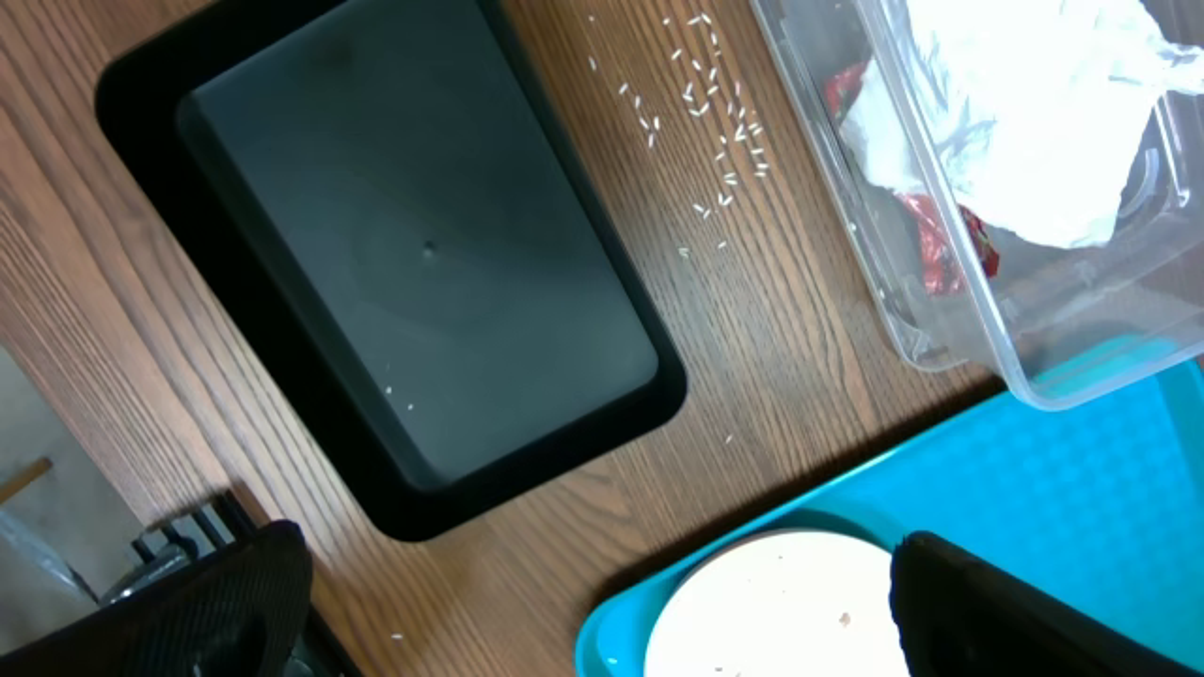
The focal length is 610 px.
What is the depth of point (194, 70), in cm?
29.8
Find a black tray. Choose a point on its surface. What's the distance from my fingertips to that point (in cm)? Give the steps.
Where the fingertips would meet: pixel (599, 556), depth: about 9.5 cm
Black tray: pixel (561, 410), depth: about 35.5 cm
Ahead = object depth - fingertip depth = 35.5 - 9.5 = 26.0 cm
Right of the fingertips: about -2.5 cm
Down from the fingertips: about 0.7 cm
Distance = sqrt(ahead^2 + right^2 + down^2) = sqrt(26.0^2 + (-2.5)^2 + 0.7^2) = 26.1 cm
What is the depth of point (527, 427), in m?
0.356
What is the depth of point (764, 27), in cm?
30.9
